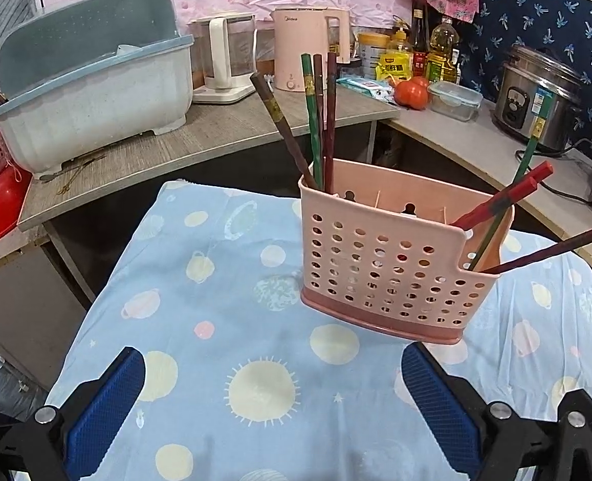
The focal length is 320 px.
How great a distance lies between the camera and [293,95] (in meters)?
0.715

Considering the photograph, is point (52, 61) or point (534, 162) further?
point (534, 162)

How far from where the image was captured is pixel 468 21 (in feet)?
2.560

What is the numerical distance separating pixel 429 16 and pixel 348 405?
1193 millimetres

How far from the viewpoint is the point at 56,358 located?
1.966 ft

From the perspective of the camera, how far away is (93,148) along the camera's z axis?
48.2 cm

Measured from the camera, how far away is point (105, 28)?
487 mm

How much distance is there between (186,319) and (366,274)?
0.189 meters

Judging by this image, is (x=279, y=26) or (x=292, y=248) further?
(x=279, y=26)

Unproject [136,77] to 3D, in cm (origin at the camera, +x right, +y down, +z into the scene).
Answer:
(-26.4, -28.3, 43.3)

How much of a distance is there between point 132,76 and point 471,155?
25.98 inches

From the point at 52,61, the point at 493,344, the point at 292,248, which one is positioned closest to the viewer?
the point at 493,344

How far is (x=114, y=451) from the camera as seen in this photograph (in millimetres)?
198

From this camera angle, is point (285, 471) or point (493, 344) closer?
point (285, 471)

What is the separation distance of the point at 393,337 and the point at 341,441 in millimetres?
118

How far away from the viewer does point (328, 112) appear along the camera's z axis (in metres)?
0.262

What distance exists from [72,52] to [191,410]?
76.2 cm

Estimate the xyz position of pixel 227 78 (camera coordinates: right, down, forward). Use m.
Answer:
(-0.149, -0.371, 0.638)

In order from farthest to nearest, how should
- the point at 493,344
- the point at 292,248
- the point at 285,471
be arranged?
the point at 292,248, the point at 493,344, the point at 285,471

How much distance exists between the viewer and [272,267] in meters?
0.370

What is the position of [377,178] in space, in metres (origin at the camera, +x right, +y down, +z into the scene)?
(0.074, -0.057, 0.277)

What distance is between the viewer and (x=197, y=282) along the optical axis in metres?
0.347

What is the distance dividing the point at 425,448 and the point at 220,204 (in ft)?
1.271
